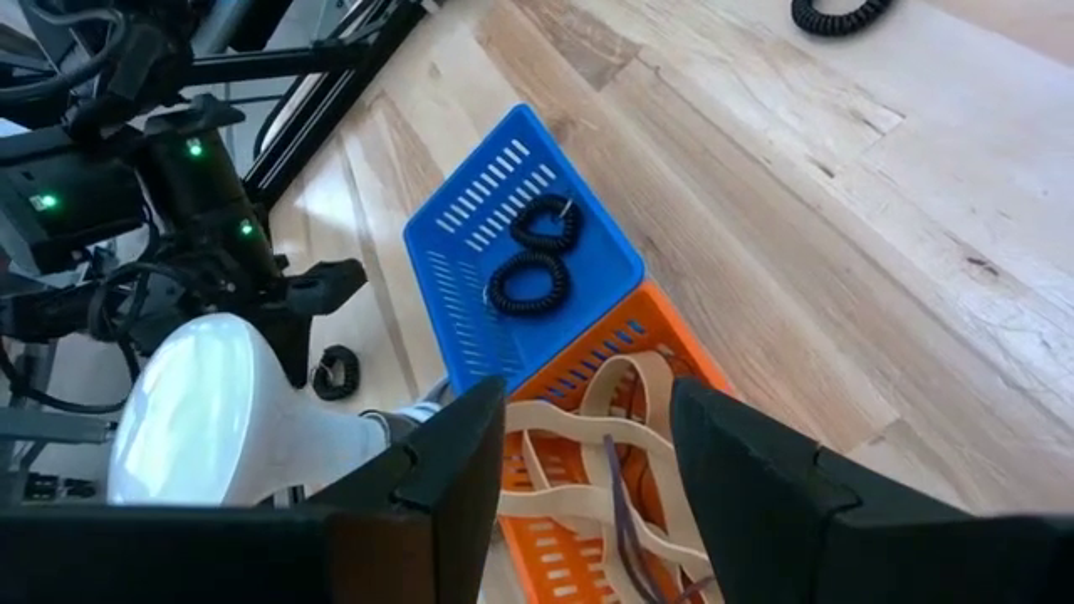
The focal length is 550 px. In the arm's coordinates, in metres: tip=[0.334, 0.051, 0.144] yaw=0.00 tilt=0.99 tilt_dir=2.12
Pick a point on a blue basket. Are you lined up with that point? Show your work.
Blue basket: pixel (460, 244)
Where the gripper would land if lowered straight down: (803, 480)
Gap right in the image ≈ -0.178 m
Gap up in the image ≈ 0.162 m
Image right, in the arm's axes = (cos(yaw), sin(yaw)) = (cos(0.00), sin(0.00)) = (1.000, 0.000)
Image up, in the arm's axes = (-sin(yaw), cos(yaw)) = (0.000, 1.000)
Move = gap right × image right + gap up × image up = -0.178 × (1.000, 0.000) + 0.162 × (0.000, 1.000) = (-0.178, 0.162) m
Target = tip + move = (0.334, 0.051) + (-0.178, 0.162) = (0.156, 0.213) m
Distance to move = √((-0.178)² + 0.162²) = 0.241 m
Lined up (within 0.02 m)? 0.241 ≥ 0.02, so no
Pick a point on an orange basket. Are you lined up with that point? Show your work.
Orange basket: pixel (643, 326)
Where the gripper would land if lowered straight down: (803, 480)
Gap right in the image ≈ -0.045 m
Gap up in the image ≈ 0.065 m
Image right, in the arm's axes = (cos(yaw), sin(yaw)) = (cos(0.00), sin(0.00)) = (1.000, 0.000)
Image up, in the arm's axes = (-sin(yaw), cos(yaw)) = (0.000, 1.000)
Move = gap right × image right + gap up × image up = -0.045 × (1.000, 0.000) + 0.065 × (0.000, 1.000) = (-0.045, 0.065) m
Target = tip + move = (0.334, 0.051) + (-0.045, 0.065) = (0.289, 0.116) m
Distance to move = √((-0.045)² + 0.065²) = 0.079 m
Lined up (within 0.02 m)? 0.079 ≥ 0.02, so no
